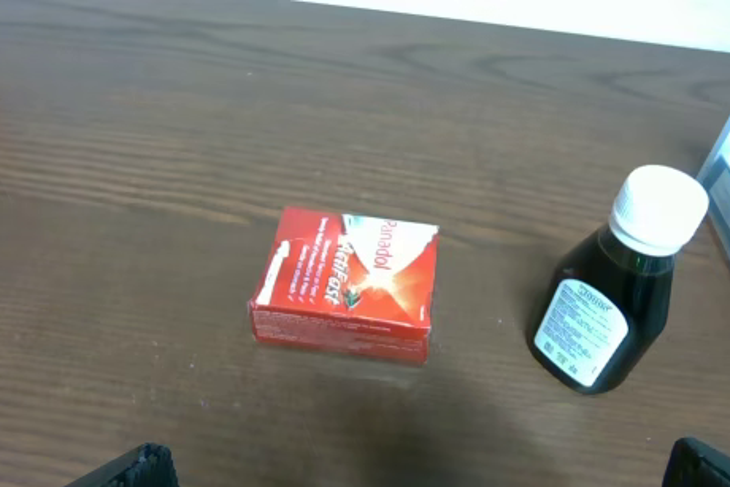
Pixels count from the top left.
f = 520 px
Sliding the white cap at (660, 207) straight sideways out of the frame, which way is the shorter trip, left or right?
right
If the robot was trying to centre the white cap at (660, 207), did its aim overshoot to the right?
no
